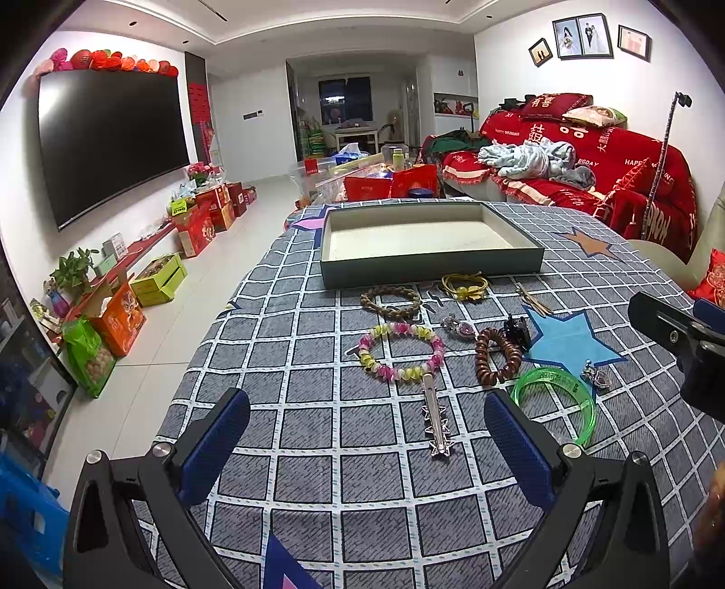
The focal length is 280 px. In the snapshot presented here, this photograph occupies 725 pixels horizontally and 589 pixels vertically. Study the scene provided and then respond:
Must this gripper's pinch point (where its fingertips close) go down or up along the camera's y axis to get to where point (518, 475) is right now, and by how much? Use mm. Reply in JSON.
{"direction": "down", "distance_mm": 20}

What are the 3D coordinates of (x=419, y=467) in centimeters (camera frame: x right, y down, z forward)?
(3.4, 9.9, 15.4)

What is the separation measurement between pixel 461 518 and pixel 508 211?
0.602 metres

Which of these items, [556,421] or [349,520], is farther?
[556,421]

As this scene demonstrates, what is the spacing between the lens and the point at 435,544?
0.367ft

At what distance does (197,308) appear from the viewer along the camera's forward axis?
134.3 centimetres

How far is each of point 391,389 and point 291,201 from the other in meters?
3.122

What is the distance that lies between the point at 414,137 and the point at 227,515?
617.1 cm

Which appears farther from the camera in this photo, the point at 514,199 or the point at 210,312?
the point at 514,199

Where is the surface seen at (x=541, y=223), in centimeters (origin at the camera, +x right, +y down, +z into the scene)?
(36.9, -18.3, 48.4)

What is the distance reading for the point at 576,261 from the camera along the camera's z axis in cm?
35.2

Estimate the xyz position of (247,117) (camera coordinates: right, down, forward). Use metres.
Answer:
(-2.018, -3.282, 3.614)

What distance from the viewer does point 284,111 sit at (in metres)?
3.715

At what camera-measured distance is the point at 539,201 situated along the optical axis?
119.9cm

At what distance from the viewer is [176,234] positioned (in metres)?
1.839

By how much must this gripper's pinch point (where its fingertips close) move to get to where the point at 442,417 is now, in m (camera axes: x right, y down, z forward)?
(0.055, 0.042, 0.053)

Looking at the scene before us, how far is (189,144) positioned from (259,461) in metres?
3.542

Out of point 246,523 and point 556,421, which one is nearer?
point 246,523

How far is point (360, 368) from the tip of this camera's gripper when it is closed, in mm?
97

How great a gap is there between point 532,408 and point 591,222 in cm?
62.9

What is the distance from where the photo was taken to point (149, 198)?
1784mm

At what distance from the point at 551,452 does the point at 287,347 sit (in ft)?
0.759

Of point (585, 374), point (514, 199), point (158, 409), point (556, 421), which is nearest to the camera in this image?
point (556, 421)

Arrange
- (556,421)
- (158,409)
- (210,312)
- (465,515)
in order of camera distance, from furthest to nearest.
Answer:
(210,312)
(158,409)
(556,421)
(465,515)

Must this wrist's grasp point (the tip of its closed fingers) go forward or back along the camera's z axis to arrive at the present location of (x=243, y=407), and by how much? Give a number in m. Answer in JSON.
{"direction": "back", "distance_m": 0.032}

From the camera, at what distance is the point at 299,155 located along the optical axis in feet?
14.387

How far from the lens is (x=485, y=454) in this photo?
0.505 feet
